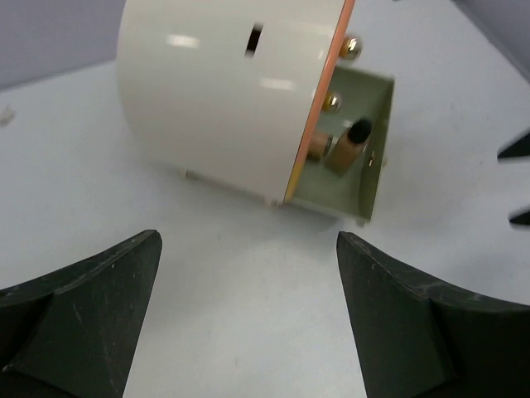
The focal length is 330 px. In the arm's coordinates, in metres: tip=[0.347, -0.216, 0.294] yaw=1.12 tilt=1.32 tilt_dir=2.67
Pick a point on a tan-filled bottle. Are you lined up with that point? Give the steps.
Tan-filled bottle: at (352, 143)
Spot straight below the gripper: (236, 310)
Offset right in the picture: about 0.132 m
Offset up in the picture: about 0.185 m
Picture right, in the arm's axes = (cos(yaw), sin(yaw)) = (cos(1.12), sin(1.12)) = (0.436, 0.900)
Picture up, in the arm's axes = (-sin(yaw), cos(yaw)) = (-0.900, 0.436)
Move = offset right * picture right + offset up * picture up = 0.132 * (0.436, 0.900) + 0.185 * (-0.900, 0.436) = (-0.109, 0.199) m
Goal = tip + move = (0.347, -0.216) + (-0.109, 0.199) = (0.238, -0.017) m
Length of the move = sqrt((-0.109)^2 + 0.199^2) = 0.227 m
Lined up (within 0.02 m)? 0.227 >= 0.02, so no
